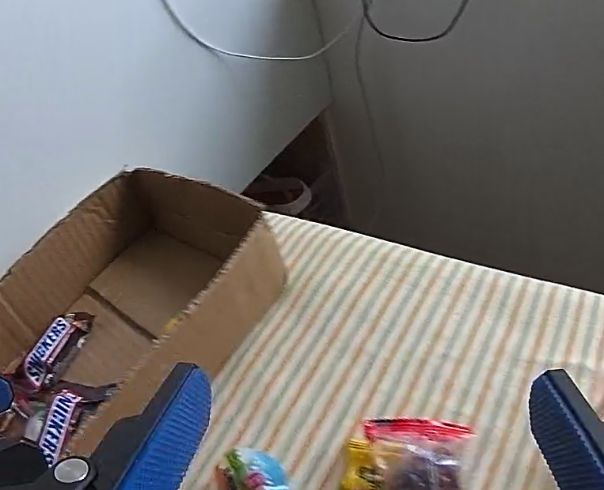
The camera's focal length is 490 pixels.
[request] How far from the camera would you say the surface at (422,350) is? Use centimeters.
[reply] That's 26.8 cm.
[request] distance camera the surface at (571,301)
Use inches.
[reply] I'd estimate 10.3 in.
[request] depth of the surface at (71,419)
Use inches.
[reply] Its depth is about 10.2 in.
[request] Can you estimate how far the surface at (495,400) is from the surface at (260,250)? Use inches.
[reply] Around 6.2 in.
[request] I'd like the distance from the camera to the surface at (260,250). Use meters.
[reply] 0.288 m from the camera.
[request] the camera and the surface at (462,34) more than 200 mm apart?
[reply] yes
